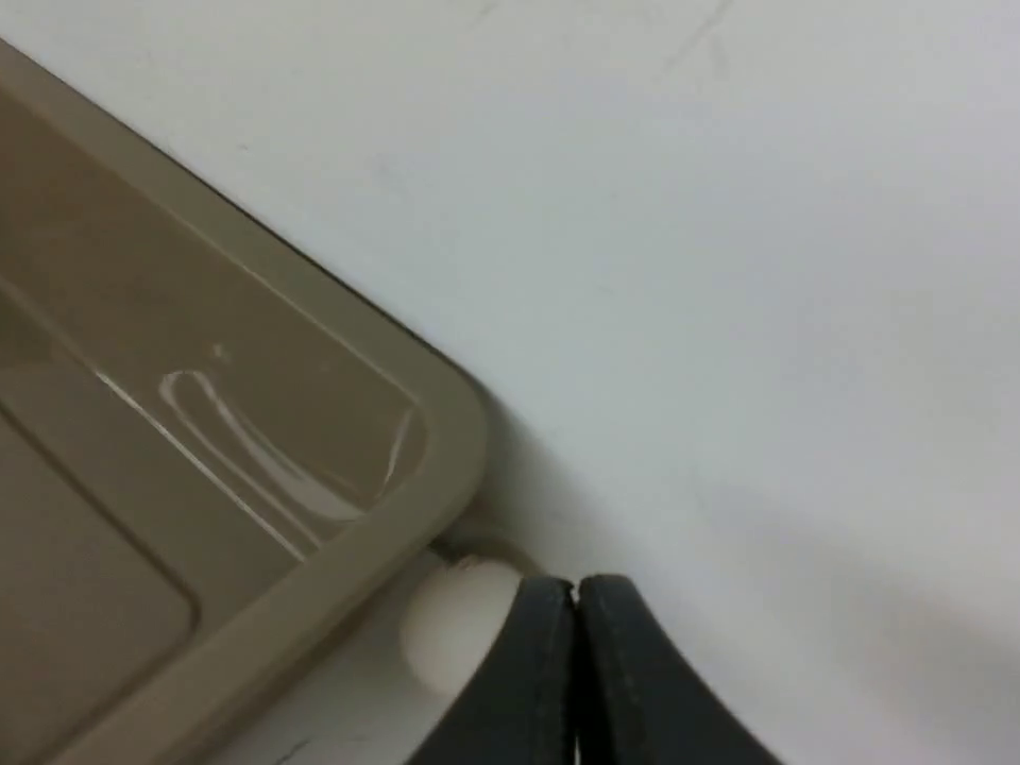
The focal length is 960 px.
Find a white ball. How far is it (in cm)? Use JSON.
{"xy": [465, 593], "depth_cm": 29.7}
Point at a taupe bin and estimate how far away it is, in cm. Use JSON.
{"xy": [164, 444], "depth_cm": 32.5}
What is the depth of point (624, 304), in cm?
20.0
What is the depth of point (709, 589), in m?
0.244
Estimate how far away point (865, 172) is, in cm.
14.5
